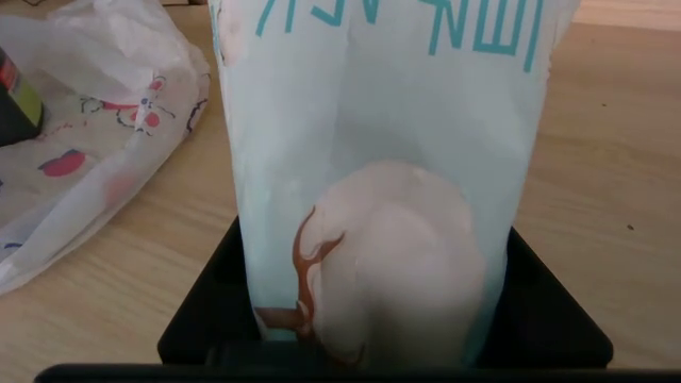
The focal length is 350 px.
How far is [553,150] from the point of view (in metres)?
0.22

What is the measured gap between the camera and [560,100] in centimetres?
24.0
